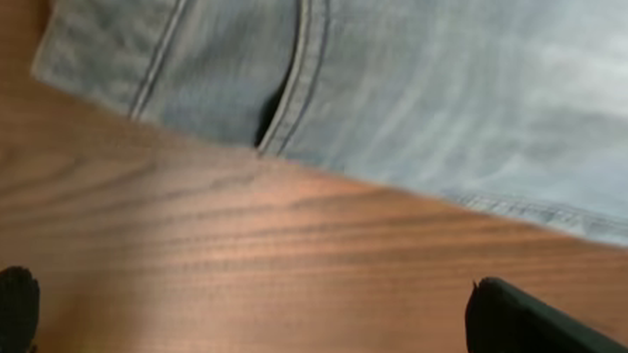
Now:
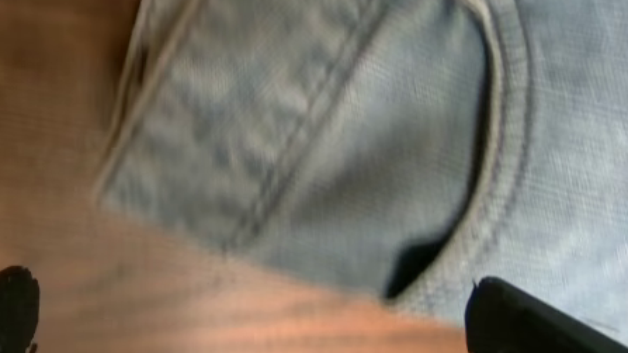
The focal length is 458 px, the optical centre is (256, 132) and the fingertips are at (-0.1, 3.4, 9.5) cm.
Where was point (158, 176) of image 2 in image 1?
[77, 54]
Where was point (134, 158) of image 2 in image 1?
[60, 42]
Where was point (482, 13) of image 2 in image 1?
out of view
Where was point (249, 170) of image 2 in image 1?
[140, 48]
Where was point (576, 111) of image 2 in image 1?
out of view
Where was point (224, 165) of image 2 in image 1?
[122, 45]
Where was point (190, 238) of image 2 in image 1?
[104, 98]
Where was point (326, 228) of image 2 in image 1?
[200, 86]
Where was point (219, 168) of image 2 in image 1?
[119, 47]
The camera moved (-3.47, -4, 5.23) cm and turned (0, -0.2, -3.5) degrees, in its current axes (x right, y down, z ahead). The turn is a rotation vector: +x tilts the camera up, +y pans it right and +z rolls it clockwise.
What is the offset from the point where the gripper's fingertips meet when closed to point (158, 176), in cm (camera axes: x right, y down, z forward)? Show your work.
In image 1: (77, 54)
Lens distortion: small
Without the rotation = (77, 54) rotated by (0, 0.2, 3.5) degrees = (84, 43)
Disparity in y = 43 − 176 = -133 px
Pixels from centre = 43 − 132 = -89 px
Depth = (focal length × move down − pixels from centre × move ahead) / disparity = (458 × (-4) − (-89) × 5.23) / (-133) = (-1832 − (-465.47)) / (-133) = -1366.53 / (-133) = 10.3 cm
Right of the camera = (x − centre x) × depth / focal length = (158 − 256) × 10.3 / 458 = -2.2 cm
Down from the camera = (y − centre y) × depth / focal length = (176 − 132) × 10.3 / 458 = 1.0 cm
Offset = (right, down, depth) − fingertips = (-2.2, 1.0, 10.3) − (-0.1, 3.4, 9.5) = (-2.1, -2.4, 0.8) cm
Between the fingers? no
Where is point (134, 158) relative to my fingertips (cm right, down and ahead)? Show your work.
In image 1: (60, 42)
Lens distortion: small
Without the rotation = (60, 42) rotated by (0, 0.2, 3.5) degrees = (68, 30)
Disparity in y = 30 − 158 = -128 px
Pixels from centre = 30 − 132 = -102 px
Depth = (focal length × move down − pixels from centre × move ahead) / disparity = (458 × (-4) − (-102) × 5.23) / (-128) = (-1832 − (-533.46)) / (-128) = -1298.54 / (-128) = 10.1 cm
Right of the camera = (x − centre x) × depth / focal length = (134 − 256) × 10.1 / 458 = -2.7 cm
Down from the camera = (y − centre y) × depth / focal length = (158 − 132) × 10.1 / 458 = 0.6 cm
Offset = (right, down, depth) − fingertips = (-2.7, 0.6, 10.1) − (-0.1, 3.4, 9.5) = (-2.6, -2.8, 0.6) cm
Between the fingers? no
